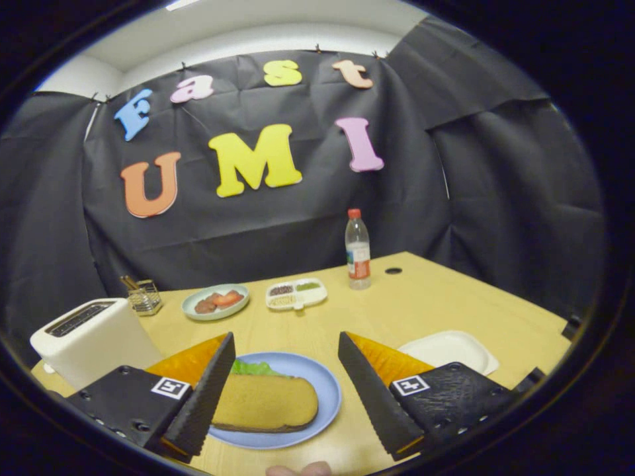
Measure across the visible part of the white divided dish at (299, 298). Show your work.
Physical span ≈ 16.4 cm
Opposite edges: (266, 300), (325, 289)
Span in pixels = √((325 − 266)² + (300 − 289)²) = 60 px
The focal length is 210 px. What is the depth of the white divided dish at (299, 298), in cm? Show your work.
Depth = focal length × physical span ÷ span in pixels = 210 × 16.4 ÷ 60 = 57.4 cm
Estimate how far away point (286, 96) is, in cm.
77.7
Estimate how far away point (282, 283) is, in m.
0.654
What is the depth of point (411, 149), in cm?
80.5
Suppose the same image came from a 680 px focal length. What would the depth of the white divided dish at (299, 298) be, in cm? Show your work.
Depth = focal length × physical span ÷ span in pixels = 680 × 16.4 ÷ 60 = 185.9 cm
